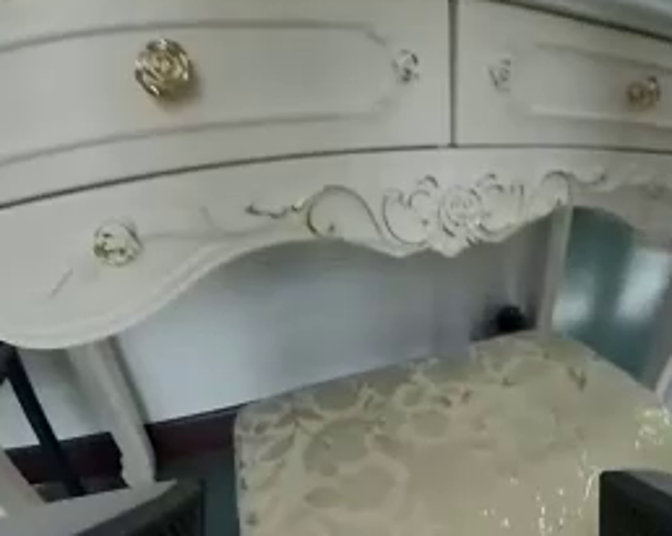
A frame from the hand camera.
Which lies at a shorter distance from the camera: the stool located at <446, 519> or the dressing table located at <253, 102>?
=> The stool, by the look of it.
What depth would a depth sensor at the camera report for the spot at <170, 68> (meters)?
=> Maybe 0.214 metres.
How far does the camera sit from the spot at <201, 318> (meters)?
=> Roughly 0.730 metres from the viewpoint.
How far is the stool located at <446, 519> away from the dressing table located at <253, 102> (meters)?
=> About 0.278 metres, straight-line.
Along the viewing direction, how far away is the spot at <173, 48> (meters)?
=> 0.213 metres or so.
How far does the spot at <602, 139> lie from the point of view of this shot (meters)?
=> About 0.319 metres.
Give the 3D distance separating the spot at <342, 490> and the spot at <105, 258>. Answer in meters.
=> Roughly 0.206 metres in a straight line.
Is the spot at <368, 235> farther from the camera than the spot at <105, 258>? Reply YES or NO.
=> YES
